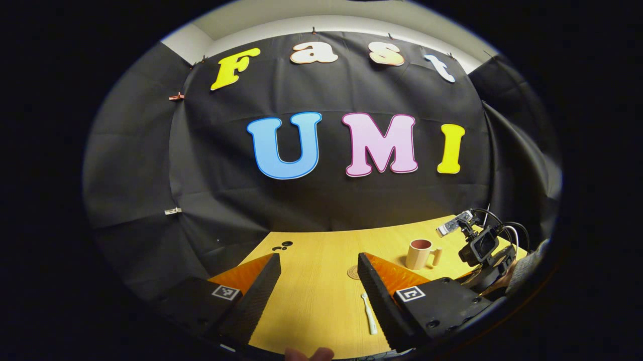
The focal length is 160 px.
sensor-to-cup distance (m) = 0.378
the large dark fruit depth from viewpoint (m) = no large dark fruit visible
